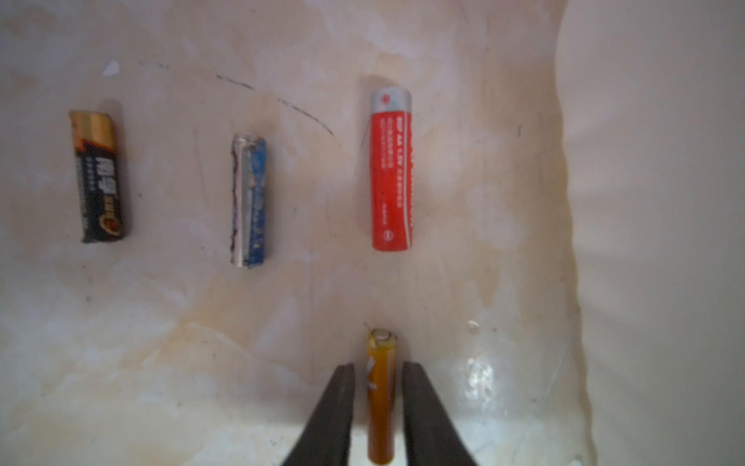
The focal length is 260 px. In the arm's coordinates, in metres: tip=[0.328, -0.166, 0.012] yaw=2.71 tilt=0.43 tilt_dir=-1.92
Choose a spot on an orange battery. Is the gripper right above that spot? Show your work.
Orange battery: pixel (380, 396)
Spot straight below the gripper: (374, 377)
Error right in the image ≈ 0.002 m
Error up in the image ≈ -0.005 m
Image right, in the arm's axes = (cos(yaw), sin(yaw)) = (cos(2.71), sin(2.71)) = (-0.908, 0.418)
Image up, in the arm's axes = (-sin(yaw), cos(yaw)) = (-0.418, -0.908)
Move = error right · image right + error up · image up = 0.002 · (-0.908, 0.418) + (-0.005) · (-0.418, -0.908) = (0.000, 0.005) m
New position = tip + move = (0.328, -0.166) + (0.000, 0.005) = (0.328, -0.161) m
Distance to move = √(0.000² + 0.005²) = 0.005 m
Lined up (within 0.02 m)? 0.005 < 0.02, so yes
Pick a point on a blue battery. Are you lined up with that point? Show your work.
Blue battery: pixel (249, 202)
Spot straight below the gripper: (374, 377)
Error right in the image ≈ -0.042 m
Error up in the image ≈ 0.060 m
Image right, in the arm's axes = (cos(yaw), sin(yaw)) = (cos(2.71), sin(2.71)) = (-0.908, 0.418)
Image up, in the arm's axes = (-sin(yaw), cos(yaw)) = (-0.418, -0.908)
Move = error right · image right + error up · image up = -0.042 · (-0.908, 0.418) + 0.060 · (-0.418, -0.908) = (0.013, -0.072) m
New position = tip + move = (0.328, -0.166) + (0.013, -0.072) = (0.341, -0.238) m
Distance to move = √(0.013² + (-0.072)²) = 0.073 m
Lined up (within 0.02 m)? 0.073 ≥ 0.02, so no
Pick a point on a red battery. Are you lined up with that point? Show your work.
Red battery: pixel (390, 173)
Spot straight below the gripper: (374, 377)
Error right in the image ≈ 0.005 m
Error up in the image ≈ 0.067 m
Image right, in the arm's axes = (cos(yaw), sin(yaw)) = (cos(2.71), sin(2.71)) = (-0.908, 0.418)
Image up, in the arm's axes = (-sin(yaw), cos(yaw)) = (-0.418, -0.908)
Move = error right · image right + error up · image up = 0.005 · (-0.908, 0.418) + 0.067 · (-0.418, -0.908) = (-0.033, -0.059) m
New position = tip + move = (0.328, -0.166) + (-0.033, -0.059) = (0.295, -0.225) m
Distance to move = √((-0.033)² + (-0.059)²) = 0.068 m
Lined up (within 0.02 m)? 0.068 ≥ 0.02, so no
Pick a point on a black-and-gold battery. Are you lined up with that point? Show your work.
Black-and-gold battery: pixel (98, 178)
Spot straight below the gripper: (374, 377)
Error right in the image ≈ -0.096 m
Error up in the image ≈ 0.068 m
Image right, in the arm's axes = (cos(yaw), sin(yaw)) = (cos(2.71), sin(2.71)) = (-0.908, 0.418)
Image up, in the arm's axes = (-sin(yaw), cos(yaw)) = (-0.418, -0.908)
Move = error right · image right + error up · image up = -0.096 · (-0.908, 0.418) + 0.068 · (-0.418, -0.908) = (0.059, -0.102) m
New position = tip + move = (0.328, -0.166) + (0.059, -0.102) = (0.387, -0.268) m
Distance to move = √(0.059² + (-0.102)²) = 0.118 m
Lined up (within 0.02 m)? 0.118 ≥ 0.02, so no
